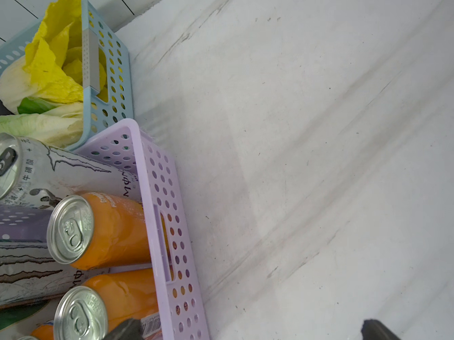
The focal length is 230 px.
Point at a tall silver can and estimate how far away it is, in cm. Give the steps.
Location: (51, 174)
Endpoints: (53, 206), (65, 151)
Apparent span = sqrt((65 - 53)^2 + (206 - 151)^2) = 56 px
Real span ≈ 4.8 cm
Depth = focal length * real span / apparent span = 230 * 4.8 / 56 = 19.7 cm
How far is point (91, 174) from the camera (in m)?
0.23
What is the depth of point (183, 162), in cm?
30.5
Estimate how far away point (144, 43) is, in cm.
36.5
